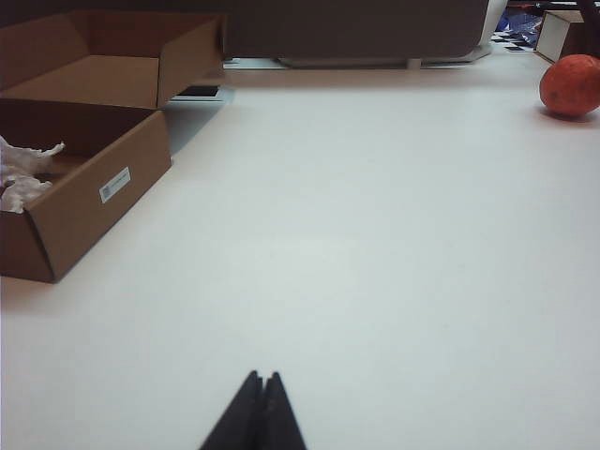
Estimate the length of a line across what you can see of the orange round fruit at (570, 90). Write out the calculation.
Actual span ≈ 7.3 cm
Edge pixels: (570, 55), (570, 115)
Apparent span = 115 - 55 = 60 px
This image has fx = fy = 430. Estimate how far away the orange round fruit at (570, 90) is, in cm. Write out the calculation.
Distance = focal length * actual span / apparent span = 430 * 7.3 / 60 = 52.3 cm
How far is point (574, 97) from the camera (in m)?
0.528
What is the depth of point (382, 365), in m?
0.249
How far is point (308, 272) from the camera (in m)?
0.315
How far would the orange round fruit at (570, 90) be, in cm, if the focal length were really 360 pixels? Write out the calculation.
Distance = focal length * actual span / apparent span = 360 * 7.3 / 60 = 43.8 cm
